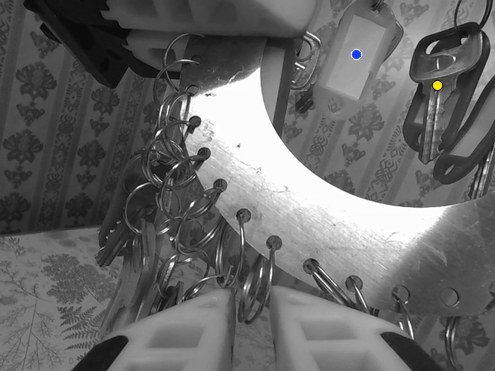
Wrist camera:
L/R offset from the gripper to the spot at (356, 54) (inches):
right: 1.6
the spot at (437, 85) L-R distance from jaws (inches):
right: 2.8
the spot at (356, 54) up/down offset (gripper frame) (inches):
up: 2.7
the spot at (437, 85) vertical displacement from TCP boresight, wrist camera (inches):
up: 2.3
